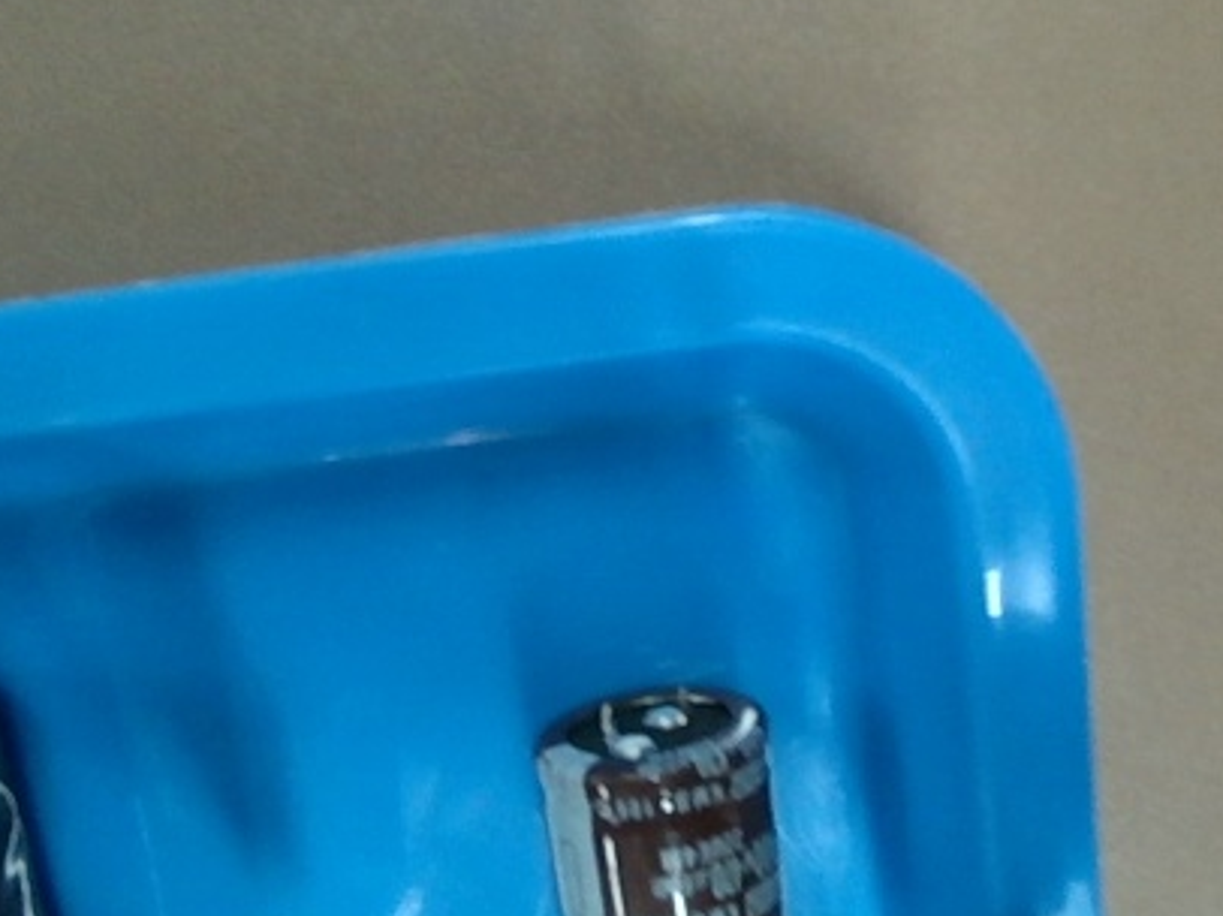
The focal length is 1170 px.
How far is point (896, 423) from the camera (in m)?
0.133
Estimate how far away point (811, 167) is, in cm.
15.3
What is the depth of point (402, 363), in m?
0.125
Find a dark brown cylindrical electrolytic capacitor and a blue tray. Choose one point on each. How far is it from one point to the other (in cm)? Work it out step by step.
Dark brown cylindrical electrolytic capacitor: pixel (652, 775), depth ≈ 13.7 cm
Blue tray: pixel (284, 540), depth ≈ 16.0 cm
Offset in the image plane ≈ 5.9 cm
Depth offset = 16.0 - 13.7 = 2.3 cm
Total distance = √(offset in the image plane² + depth offset²) = √(5.9² + 2.3²) = 6.3 cm
